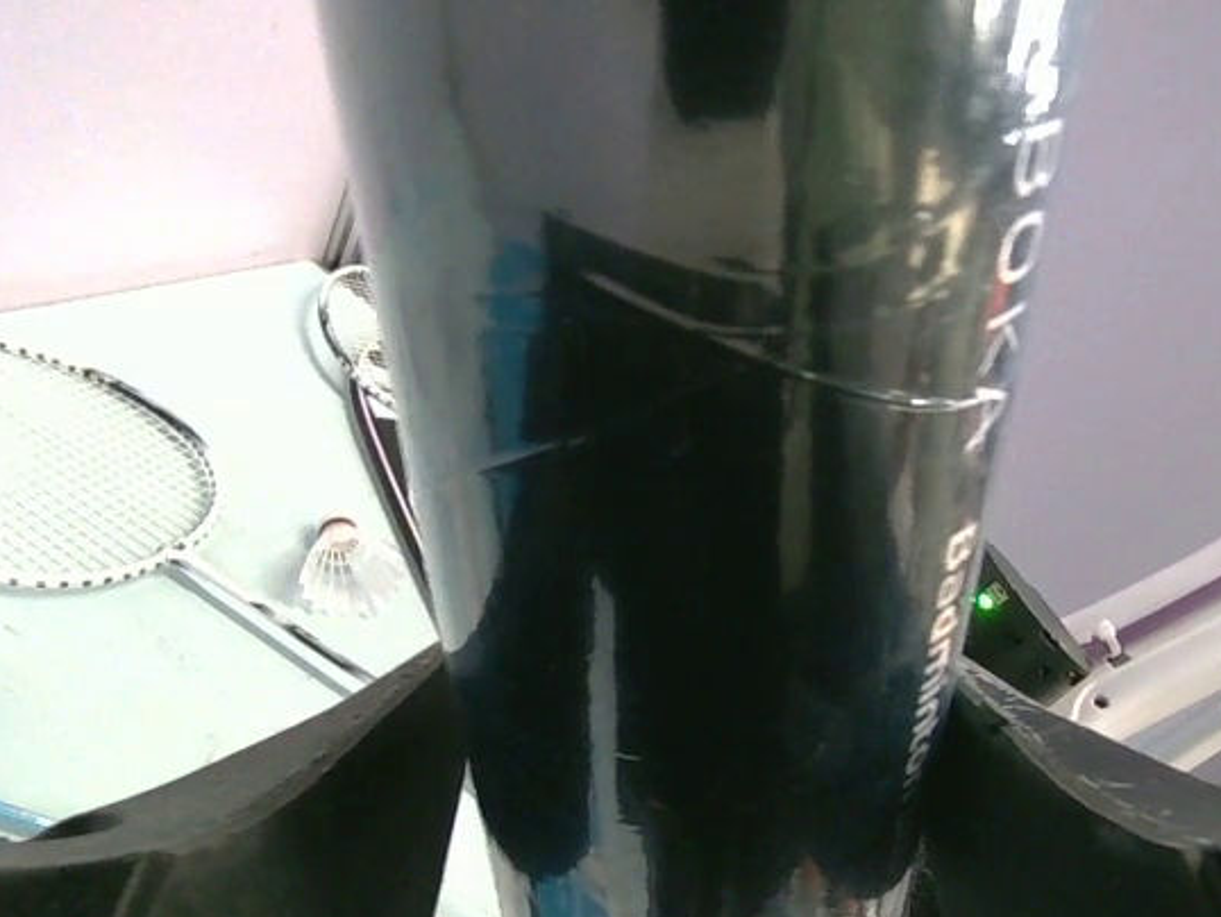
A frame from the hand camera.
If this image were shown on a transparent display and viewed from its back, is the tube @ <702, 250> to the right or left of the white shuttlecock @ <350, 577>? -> Left.
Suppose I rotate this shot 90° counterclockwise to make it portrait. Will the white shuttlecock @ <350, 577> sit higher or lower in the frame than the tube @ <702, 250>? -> Lower.
